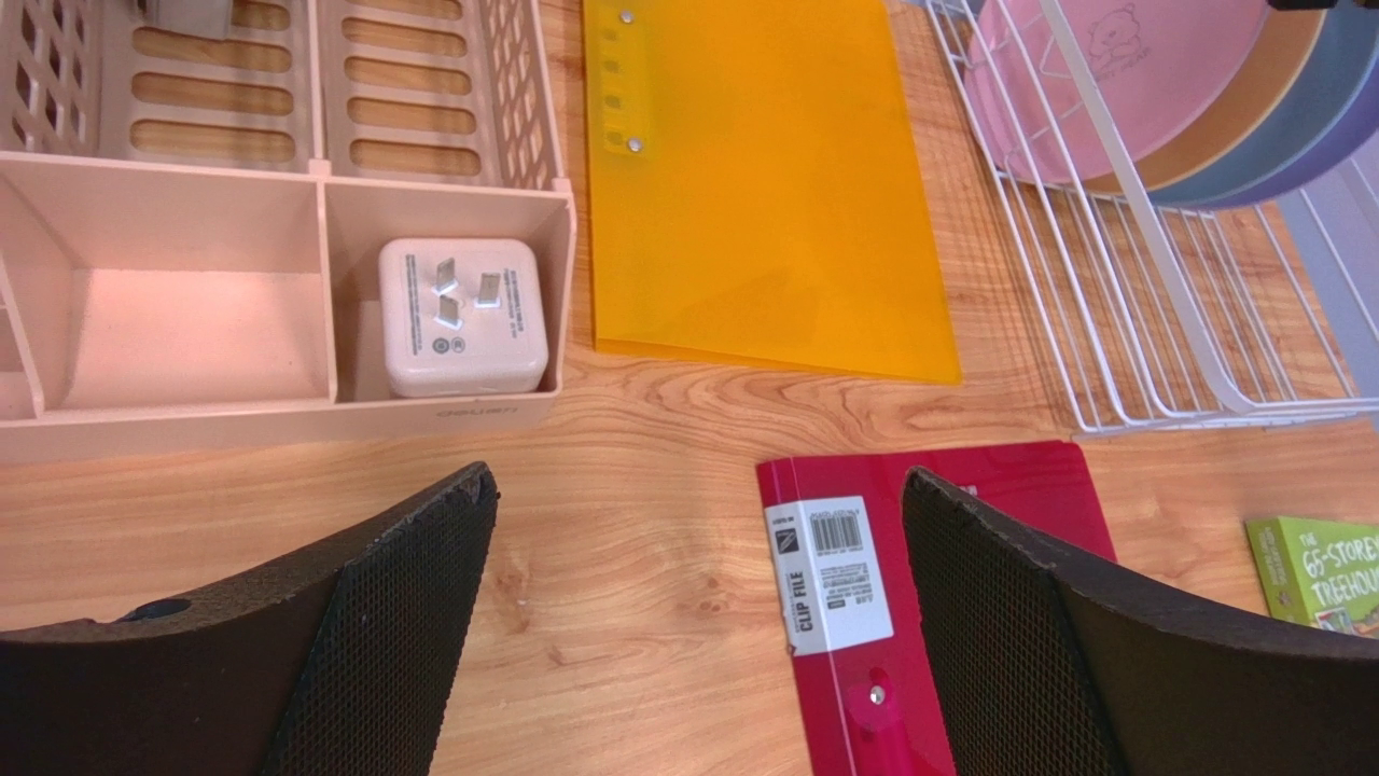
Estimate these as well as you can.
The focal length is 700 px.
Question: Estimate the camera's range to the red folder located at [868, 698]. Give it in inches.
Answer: 12.8 inches

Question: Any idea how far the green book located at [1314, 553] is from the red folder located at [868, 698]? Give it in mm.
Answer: 394 millimetres

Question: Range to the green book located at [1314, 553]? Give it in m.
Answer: 0.490 metres

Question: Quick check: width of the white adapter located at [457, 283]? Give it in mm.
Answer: 56 millimetres

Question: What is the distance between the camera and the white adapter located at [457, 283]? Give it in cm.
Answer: 25.4 centimetres

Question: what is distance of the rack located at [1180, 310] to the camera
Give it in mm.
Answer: 370 millimetres

